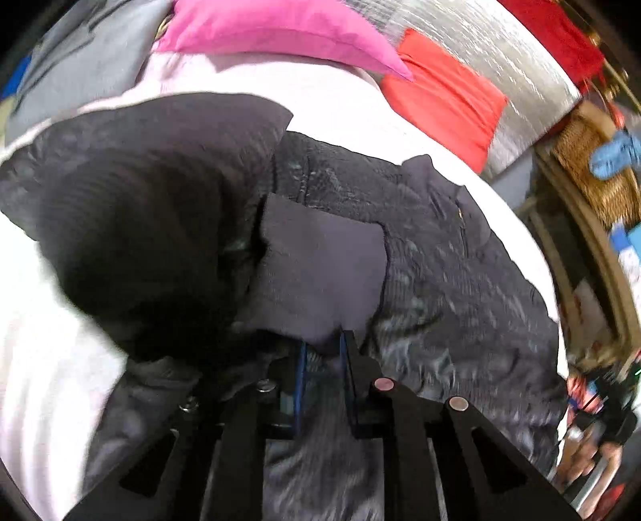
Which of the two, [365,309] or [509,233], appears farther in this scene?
[509,233]

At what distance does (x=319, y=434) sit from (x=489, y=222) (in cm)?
47.4

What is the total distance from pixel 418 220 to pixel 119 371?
262mm

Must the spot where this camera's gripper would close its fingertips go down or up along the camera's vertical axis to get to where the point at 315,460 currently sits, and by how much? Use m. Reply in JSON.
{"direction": "down", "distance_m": 0.062}

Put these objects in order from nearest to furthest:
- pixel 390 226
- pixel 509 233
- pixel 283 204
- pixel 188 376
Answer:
1. pixel 188 376
2. pixel 283 204
3. pixel 390 226
4. pixel 509 233

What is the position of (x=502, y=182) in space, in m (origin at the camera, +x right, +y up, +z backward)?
(0.795, 0.404, -0.799)

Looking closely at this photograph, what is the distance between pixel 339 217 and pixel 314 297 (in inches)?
2.77

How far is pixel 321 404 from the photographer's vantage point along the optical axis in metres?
0.118

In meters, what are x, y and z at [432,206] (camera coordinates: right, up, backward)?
(0.129, 0.079, -0.253)

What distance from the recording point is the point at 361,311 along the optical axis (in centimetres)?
15.0

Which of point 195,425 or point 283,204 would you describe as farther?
point 283,204

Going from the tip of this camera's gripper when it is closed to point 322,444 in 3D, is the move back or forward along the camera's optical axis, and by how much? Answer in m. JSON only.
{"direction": "back", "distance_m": 0.023}

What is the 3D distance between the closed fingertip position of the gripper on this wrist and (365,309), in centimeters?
3.8

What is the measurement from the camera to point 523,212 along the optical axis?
80.0 centimetres

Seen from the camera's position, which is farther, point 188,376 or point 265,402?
point 188,376

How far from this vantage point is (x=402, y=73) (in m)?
0.319

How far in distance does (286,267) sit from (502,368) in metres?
0.236

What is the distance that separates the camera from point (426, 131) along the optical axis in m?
0.515

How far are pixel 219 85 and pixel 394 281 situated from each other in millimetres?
378

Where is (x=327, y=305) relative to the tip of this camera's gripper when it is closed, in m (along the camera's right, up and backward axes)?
(0.004, 0.018, -0.008)

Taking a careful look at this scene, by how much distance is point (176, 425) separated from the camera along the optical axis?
0.050m

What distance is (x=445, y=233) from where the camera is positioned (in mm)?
239

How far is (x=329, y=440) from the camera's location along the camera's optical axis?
110mm

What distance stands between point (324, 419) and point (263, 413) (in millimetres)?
65

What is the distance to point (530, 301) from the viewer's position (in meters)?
0.271

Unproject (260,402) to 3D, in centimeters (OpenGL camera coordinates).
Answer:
(-1.8, -3.9, -6.6)

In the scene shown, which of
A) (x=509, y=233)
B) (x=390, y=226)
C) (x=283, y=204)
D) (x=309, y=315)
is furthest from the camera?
(x=509, y=233)
